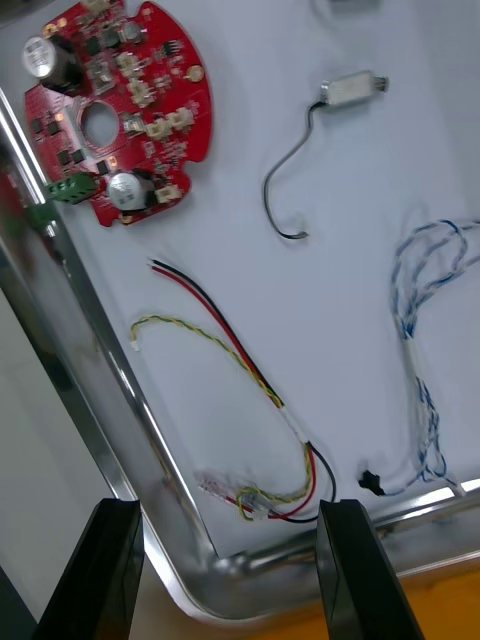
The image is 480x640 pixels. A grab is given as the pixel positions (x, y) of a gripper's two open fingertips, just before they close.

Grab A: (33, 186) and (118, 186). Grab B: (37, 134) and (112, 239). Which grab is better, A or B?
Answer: B

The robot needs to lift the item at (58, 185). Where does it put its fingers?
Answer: [[40, 142], [105, 235]]

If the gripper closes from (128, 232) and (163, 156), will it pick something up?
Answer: Yes

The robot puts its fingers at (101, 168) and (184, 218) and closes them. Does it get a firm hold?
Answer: Yes

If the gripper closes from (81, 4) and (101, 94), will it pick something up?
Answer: No

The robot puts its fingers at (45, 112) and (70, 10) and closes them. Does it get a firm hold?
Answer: Yes

